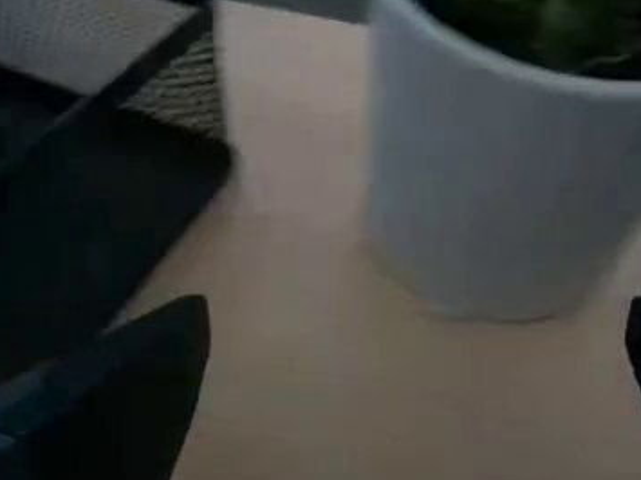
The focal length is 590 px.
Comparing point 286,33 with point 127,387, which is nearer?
point 127,387

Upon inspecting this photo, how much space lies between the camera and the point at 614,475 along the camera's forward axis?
125 mm

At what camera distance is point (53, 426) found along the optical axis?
0.212 feet

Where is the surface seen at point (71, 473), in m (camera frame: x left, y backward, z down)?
(0.028, -0.068, 0.026)

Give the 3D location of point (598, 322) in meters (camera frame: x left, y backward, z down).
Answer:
(-0.073, -0.149, 0.022)

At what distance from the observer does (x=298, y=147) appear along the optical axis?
19.2 centimetres

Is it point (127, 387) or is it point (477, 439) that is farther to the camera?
point (477, 439)

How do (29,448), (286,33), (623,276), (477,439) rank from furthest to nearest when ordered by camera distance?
(286,33)
(623,276)
(477,439)
(29,448)

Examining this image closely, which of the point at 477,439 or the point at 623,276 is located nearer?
the point at 477,439

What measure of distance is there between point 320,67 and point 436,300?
0.11 meters

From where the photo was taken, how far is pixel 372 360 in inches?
5.62

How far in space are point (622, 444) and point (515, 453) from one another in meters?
0.03

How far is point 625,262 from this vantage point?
6.38 inches

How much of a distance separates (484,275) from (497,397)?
0.099ft

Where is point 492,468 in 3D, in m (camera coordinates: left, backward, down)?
(-0.038, -0.127, 0.050)

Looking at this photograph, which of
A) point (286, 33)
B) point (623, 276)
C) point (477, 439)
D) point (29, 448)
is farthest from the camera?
point (286, 33)

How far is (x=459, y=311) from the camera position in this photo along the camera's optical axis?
0.507 feet

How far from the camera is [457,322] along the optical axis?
0.494 feet

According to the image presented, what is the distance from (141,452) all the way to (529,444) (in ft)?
0.28

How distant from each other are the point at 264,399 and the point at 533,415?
62 mm

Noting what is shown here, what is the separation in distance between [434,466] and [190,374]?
6.1 cm

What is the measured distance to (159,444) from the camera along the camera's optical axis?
89mm

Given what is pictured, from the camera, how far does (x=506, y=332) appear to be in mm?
147
